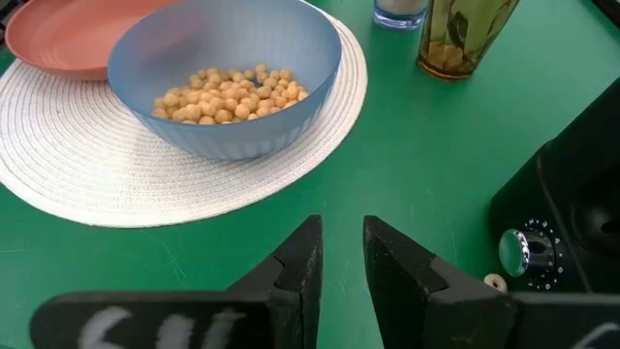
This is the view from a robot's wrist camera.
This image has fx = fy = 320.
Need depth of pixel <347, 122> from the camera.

Looks like 11.1 in.

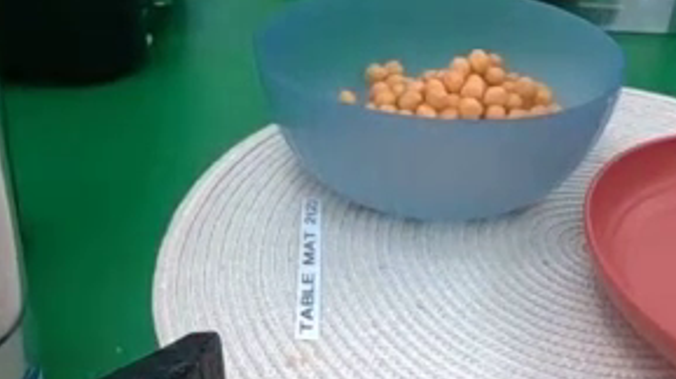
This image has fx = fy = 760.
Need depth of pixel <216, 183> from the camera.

Looks like 14.8 in.

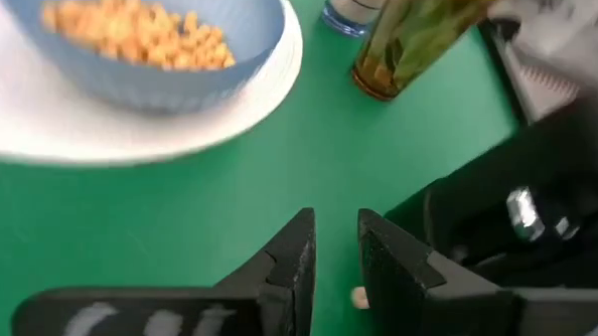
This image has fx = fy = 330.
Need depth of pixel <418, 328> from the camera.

Looks like 2.5 in.

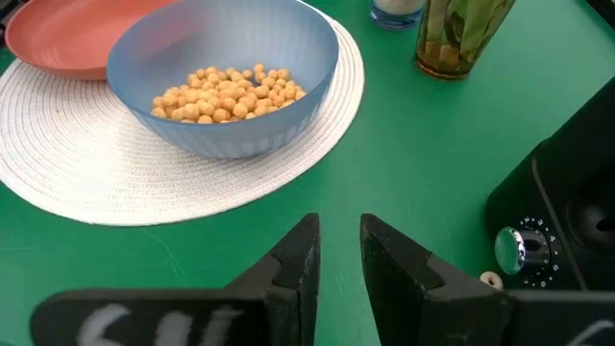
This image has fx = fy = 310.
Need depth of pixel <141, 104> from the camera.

Looks like 9.6 in.

